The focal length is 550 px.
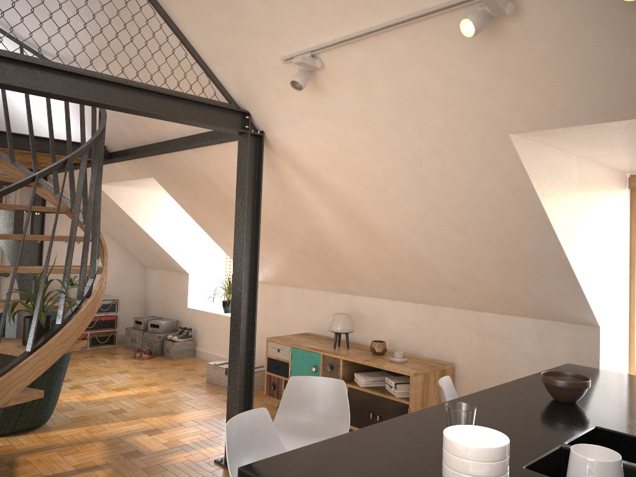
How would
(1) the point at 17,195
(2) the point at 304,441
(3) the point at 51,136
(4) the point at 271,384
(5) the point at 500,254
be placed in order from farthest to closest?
(1) the point at 17,195 > (4) the point at 271,384 > (3) the point at 51,136 > (5) the point at 500,254 > (2) the point at 304,441

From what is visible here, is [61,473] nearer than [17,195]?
Yes

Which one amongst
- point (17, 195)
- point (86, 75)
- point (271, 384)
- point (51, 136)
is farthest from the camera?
point (17, 195)

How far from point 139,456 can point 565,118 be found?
11.7 feet

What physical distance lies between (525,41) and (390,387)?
2878mm

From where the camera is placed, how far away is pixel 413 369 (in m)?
4.24

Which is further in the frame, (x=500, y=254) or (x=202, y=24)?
(x=500, y=254)

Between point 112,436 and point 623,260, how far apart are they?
4157mm

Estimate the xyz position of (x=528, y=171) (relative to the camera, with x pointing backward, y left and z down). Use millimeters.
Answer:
(-3032, -1158, -239)

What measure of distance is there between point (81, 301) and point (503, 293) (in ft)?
9.70

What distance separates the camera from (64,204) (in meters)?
4.74

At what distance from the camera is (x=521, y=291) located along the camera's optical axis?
12.8 ft

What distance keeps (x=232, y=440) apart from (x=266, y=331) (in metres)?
4.15

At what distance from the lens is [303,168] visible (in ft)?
13.5

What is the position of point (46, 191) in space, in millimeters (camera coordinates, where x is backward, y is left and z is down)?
(-4805, 2373, -205)

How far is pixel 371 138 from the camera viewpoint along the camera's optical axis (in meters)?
3.47

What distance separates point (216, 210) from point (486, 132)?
3239mm

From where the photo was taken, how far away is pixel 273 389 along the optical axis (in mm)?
5275

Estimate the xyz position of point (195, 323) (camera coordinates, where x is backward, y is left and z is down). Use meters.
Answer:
(-7.43, 1.66, 1.47)

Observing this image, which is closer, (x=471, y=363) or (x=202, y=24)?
(x=202, y=24)

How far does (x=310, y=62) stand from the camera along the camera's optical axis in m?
3.10

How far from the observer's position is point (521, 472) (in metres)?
1.68

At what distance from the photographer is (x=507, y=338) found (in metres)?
4.23
